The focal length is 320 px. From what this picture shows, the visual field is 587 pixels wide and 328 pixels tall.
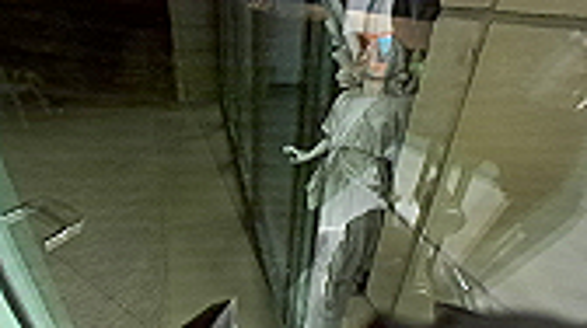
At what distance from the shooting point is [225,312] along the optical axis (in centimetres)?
11.3

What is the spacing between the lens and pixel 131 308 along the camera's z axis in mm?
1394

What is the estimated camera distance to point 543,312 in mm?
309

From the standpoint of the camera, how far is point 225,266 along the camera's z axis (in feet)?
5.356

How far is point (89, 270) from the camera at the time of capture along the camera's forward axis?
59.77 inches

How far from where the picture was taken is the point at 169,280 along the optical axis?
5.029ft

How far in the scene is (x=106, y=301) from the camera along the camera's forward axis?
4.634 ft

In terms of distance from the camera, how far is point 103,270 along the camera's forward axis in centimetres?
153.9
